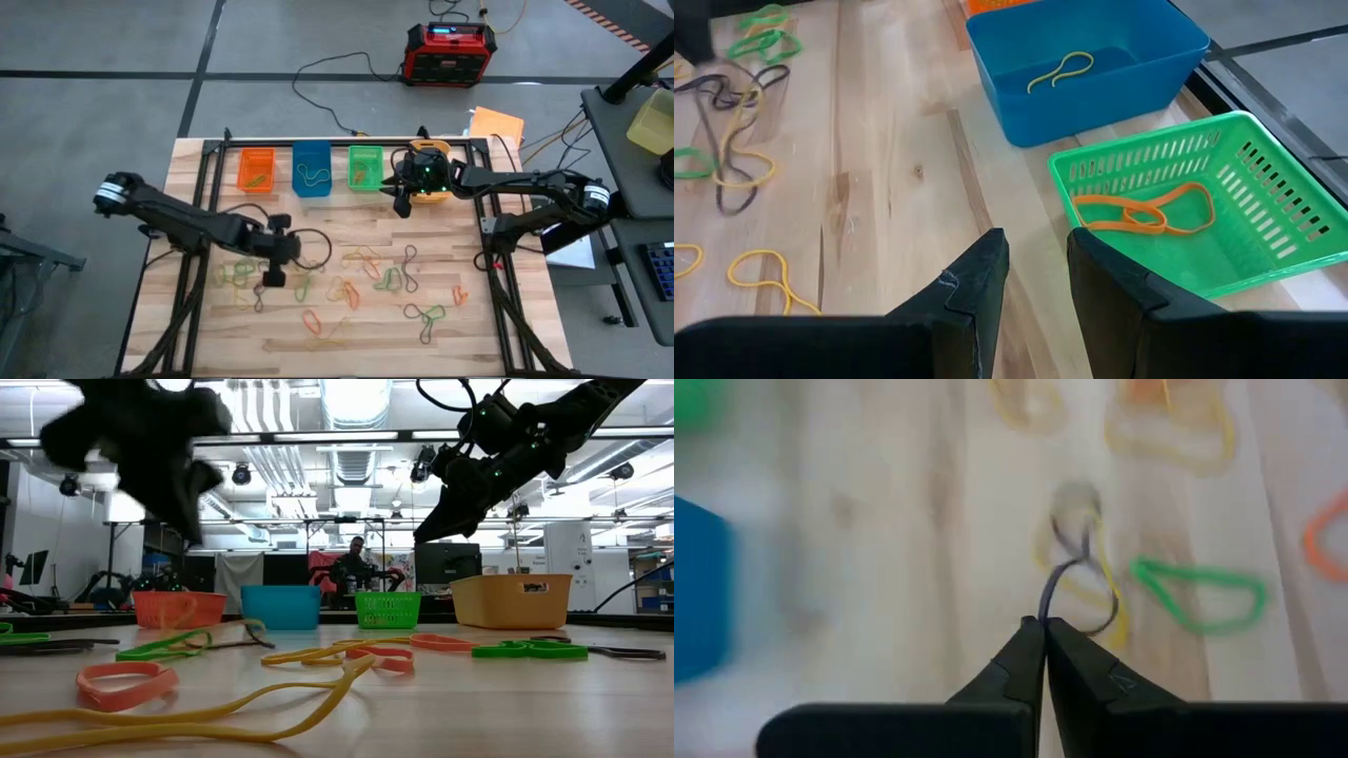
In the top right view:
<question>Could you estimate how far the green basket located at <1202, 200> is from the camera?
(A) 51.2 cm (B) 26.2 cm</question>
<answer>(B) 26.2 cm</answer>
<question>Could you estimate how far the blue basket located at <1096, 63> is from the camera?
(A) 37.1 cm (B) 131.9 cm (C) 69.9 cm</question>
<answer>(A) 37.1 cm</answer>
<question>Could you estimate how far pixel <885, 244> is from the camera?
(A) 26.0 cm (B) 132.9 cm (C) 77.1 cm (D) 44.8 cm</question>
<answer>(A) 26.0 cm</answer>
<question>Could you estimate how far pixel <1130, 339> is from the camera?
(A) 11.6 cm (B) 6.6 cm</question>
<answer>(B) 6.6 cm</answer>
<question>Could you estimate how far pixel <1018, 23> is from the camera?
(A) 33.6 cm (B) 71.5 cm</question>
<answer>(A) 33.6 cm</answer>
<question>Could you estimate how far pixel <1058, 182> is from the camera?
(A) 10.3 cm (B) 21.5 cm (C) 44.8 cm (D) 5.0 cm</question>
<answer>(B) 21.5 cm</answer>
